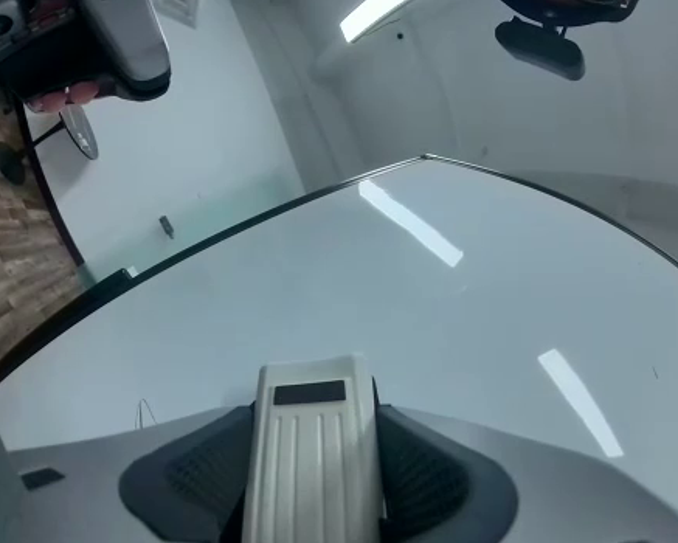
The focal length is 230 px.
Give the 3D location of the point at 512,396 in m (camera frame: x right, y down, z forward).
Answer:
(0.097, 0.065, 0.104)

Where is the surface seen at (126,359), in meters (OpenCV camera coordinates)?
(-0.176, 0.070, 0.141)

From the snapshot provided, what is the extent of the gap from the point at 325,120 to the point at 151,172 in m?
1.930

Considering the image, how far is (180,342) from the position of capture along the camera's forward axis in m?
0.153

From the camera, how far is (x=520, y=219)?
0.804 feet

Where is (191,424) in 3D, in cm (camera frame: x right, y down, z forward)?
(-4.7, 4.9, 5.7)

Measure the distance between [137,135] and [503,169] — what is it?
3.028 metres

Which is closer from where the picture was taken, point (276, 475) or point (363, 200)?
point (276, 475)

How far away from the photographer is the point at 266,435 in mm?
78

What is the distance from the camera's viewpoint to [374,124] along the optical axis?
2398mm

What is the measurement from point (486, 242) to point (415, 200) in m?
0.112

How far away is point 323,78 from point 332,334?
326.1 cm

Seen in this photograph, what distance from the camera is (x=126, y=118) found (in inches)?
54.32

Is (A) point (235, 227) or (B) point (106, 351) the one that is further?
(A) point (235, 227)

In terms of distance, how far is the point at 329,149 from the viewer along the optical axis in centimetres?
263.9

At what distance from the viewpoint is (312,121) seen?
2.458 metres

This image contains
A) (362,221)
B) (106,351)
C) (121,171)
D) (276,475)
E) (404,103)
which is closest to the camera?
(276,475)

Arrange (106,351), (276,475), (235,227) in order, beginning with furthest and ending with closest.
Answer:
1. (235,227)
2. (106,351)
3. (276,475)

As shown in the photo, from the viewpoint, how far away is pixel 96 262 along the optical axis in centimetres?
143.7

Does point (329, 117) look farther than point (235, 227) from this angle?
Yes

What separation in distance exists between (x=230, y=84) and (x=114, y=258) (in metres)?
1.973

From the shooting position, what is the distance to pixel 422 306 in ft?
0.529

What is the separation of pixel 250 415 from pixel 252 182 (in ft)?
8.054
